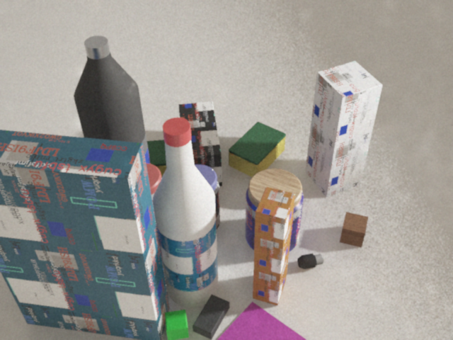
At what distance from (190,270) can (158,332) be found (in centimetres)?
9.3

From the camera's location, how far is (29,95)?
44.86 inches

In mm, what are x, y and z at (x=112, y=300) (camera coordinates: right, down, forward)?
(-141, 162, 686)

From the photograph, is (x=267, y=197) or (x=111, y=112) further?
(x=111, y=112)

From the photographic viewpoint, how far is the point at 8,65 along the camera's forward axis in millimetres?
1220

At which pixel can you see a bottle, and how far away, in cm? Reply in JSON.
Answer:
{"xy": [185, 222], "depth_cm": 65.1}

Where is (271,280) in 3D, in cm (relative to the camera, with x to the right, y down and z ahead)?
(6.0, 14.7, 74.3)

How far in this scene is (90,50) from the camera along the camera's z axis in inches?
27.34

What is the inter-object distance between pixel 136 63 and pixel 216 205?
51.1cm

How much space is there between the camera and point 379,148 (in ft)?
3.315

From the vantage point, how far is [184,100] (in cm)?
112.2

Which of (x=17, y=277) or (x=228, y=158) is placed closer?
(x=17, y=277)

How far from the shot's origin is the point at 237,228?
88.2cm

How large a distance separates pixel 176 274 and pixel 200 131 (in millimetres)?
289

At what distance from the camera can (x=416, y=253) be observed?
841 millimetres

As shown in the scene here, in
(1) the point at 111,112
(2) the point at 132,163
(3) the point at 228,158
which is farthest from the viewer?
(3) the point at 228,158

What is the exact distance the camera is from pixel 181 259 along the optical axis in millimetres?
703

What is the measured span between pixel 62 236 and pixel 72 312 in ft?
0.531

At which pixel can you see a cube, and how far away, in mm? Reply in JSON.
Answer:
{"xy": [354, 229], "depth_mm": 832}
